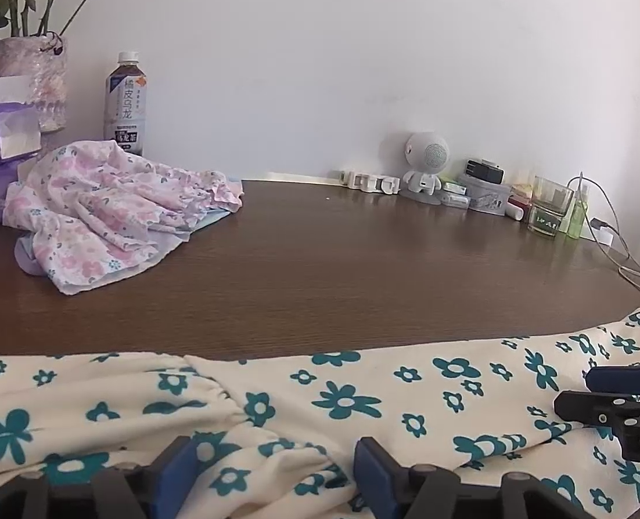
**Question:** What is the range offset of the point at (191, 17) behind the point at (617, 370)?
**Answer:** Roughly 0.382m.

**Question:** Camera distance of the point at (420, 510)?
**Answer:** I'd estimate 0.075m.

**Question:** Quick one: the point at (190, 474) or the point at (482, 87), which is farther out from the camera?
**Answer:** The point at (482, 87) is more distant.

